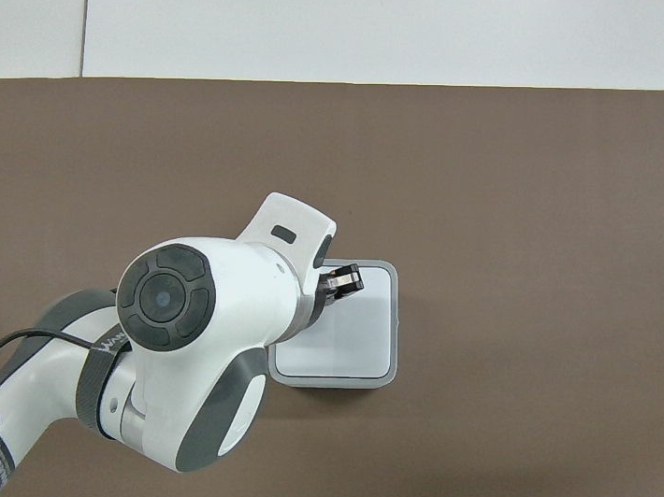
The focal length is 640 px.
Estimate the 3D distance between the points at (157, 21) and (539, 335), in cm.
72.0
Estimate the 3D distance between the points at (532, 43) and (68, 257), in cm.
73.8
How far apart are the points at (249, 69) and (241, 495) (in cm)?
60.7
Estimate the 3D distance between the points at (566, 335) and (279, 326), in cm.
50.9
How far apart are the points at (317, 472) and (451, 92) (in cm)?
57.3
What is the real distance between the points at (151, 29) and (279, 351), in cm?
54.6
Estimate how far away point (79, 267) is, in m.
0.89
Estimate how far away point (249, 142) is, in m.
0.92
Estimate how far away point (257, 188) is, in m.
0.90
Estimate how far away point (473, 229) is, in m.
0.90
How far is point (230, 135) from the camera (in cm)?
92.3
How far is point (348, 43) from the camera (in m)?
0.94
